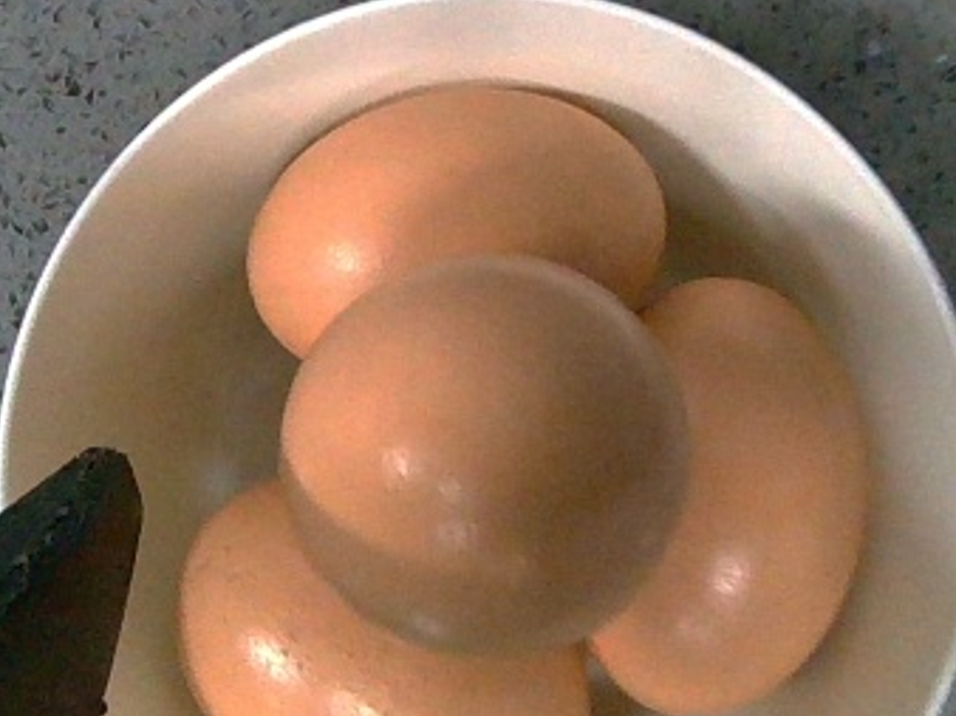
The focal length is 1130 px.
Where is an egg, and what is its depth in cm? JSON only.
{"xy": [745, 590], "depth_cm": 13.6}
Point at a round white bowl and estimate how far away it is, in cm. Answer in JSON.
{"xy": [148, 360], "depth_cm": 15.5}
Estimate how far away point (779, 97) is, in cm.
14.2
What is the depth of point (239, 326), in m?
0.168
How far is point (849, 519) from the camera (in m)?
0.140
